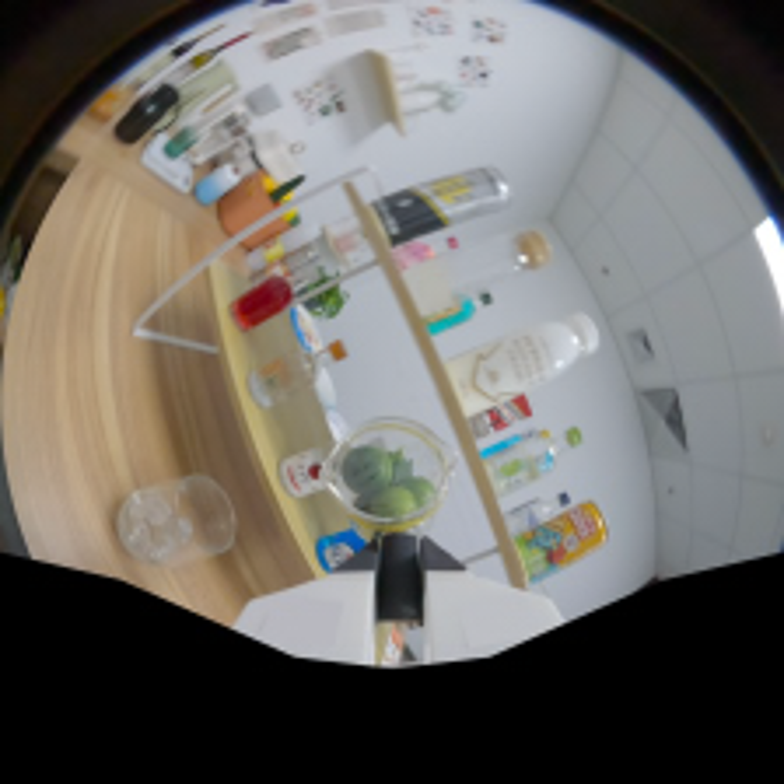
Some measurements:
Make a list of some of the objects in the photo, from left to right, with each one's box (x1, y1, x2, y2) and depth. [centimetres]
clear glass with ice: [116, 476, 238, 567]; 21.3 cm
wooden shelf: [210, 262, 346, 578]; 27.6 cm
terracotta pot: [217, 172, 290, 252]; 59.2 cm
red jar: [231, 276, 294, 332]; 27.4 cm
clear bottle: [248, 340, 346, 410]; 26.2 cm
wooden shelf: [343, 182, 528, 588]; 21.9 cm
clear bottle: [371, 168, 511, 248]; 24.7 cm
white bottle: [444, 312, 598, 416]; 23.3 cm
clear bottle: [483, 427, 581, 497]; 23.3 cm
clear bottle: [504, 494, 570, 536]; 32.1 cm
orange beverage can: [514, 500, 609, 581]; 21.9 cm

